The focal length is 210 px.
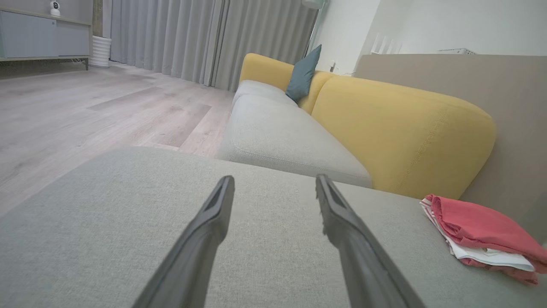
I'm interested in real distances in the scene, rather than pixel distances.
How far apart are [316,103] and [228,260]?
5.101 feet

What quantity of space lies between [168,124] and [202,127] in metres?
0.254

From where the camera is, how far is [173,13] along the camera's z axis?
9.943 feet

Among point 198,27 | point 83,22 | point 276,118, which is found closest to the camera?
point 276,118

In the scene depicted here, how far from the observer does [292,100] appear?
6.439ft

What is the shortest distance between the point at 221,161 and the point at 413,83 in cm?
119.2

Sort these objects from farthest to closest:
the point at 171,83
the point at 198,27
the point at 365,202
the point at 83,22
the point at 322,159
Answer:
the point at 198,27 → the point at 171,83 → the point at 83,22 → the point at 322,159 → the point at 365,202

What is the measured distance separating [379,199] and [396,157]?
31.3cm

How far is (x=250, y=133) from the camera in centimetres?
75.2

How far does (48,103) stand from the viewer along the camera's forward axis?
1299mm

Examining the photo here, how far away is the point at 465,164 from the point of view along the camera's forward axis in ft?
2.232

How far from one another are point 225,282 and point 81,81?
259.3 centimetres

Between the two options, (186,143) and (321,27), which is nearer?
(186,143)

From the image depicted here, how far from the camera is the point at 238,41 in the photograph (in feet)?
10.833

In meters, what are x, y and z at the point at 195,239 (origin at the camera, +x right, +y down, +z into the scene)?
(-0.025, 0.025, 0.068)

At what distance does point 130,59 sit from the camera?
3.214m

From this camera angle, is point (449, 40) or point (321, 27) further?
point (321, 27)

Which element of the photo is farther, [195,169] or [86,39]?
[86,39]

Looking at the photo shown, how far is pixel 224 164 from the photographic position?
0.479 metres

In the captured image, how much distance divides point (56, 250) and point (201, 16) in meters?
3.776

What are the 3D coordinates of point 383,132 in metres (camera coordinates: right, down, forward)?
(0.439, -0.124, 0.833)

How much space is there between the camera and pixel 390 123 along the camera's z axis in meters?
0.804

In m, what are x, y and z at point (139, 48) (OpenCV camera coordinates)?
(-2.072, -1.790, 3.162)
